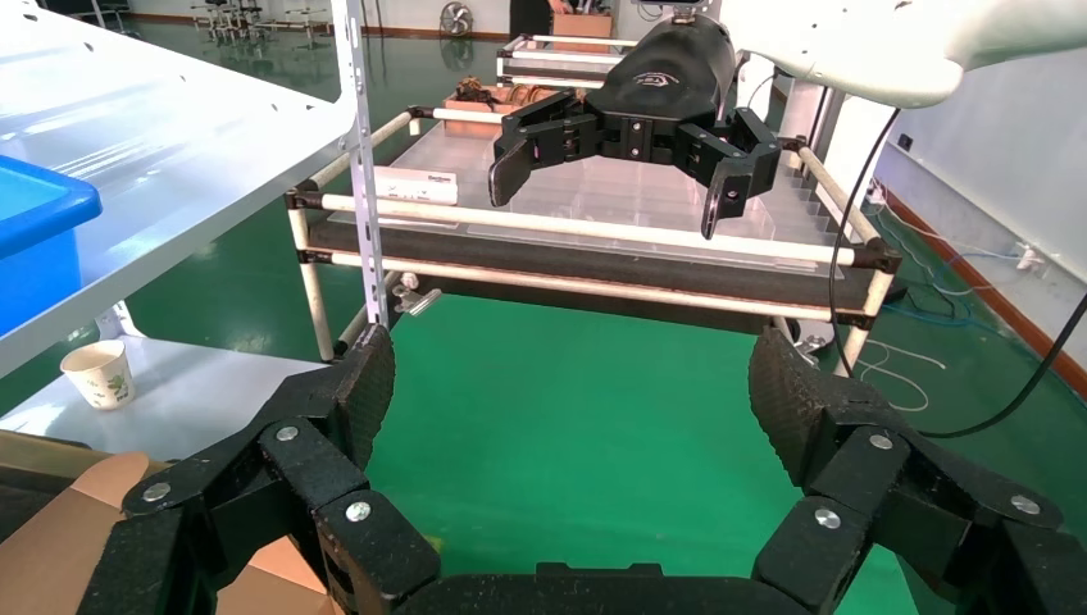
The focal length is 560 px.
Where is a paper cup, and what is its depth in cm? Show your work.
Location: (101, 374)
Opposite edges: (89, 345), (105, 409)
Size in the image = sqrt((105 - 89)**2 + (409 - 345)**2) = 66 px
Actual size ~ 9.6 cm
Depth = focal length * actual size / size in the image = 560 * 9.6 / 66 = 81.5 cm
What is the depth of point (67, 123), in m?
0.502
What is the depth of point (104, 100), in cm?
53.6
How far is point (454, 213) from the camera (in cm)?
99.2
